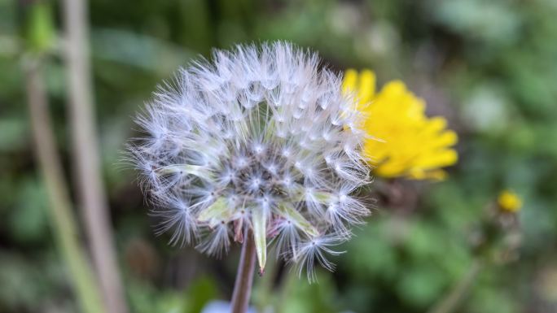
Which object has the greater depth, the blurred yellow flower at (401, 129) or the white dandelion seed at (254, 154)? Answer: The blurred yellow flower.
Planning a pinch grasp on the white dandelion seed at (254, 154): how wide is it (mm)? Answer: 42 millimeters.
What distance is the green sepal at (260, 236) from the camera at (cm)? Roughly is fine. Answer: 17 centimeters.
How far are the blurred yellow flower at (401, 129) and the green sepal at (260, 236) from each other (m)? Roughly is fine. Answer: 0.07 meters.
